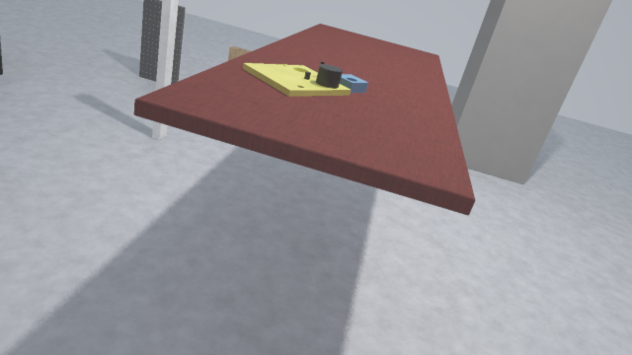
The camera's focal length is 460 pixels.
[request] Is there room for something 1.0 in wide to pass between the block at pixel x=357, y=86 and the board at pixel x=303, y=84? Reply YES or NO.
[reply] NO.
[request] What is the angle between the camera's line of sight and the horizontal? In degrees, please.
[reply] 25
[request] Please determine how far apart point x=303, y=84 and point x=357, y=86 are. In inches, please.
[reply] 6.0
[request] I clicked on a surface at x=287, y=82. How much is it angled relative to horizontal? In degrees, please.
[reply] 1
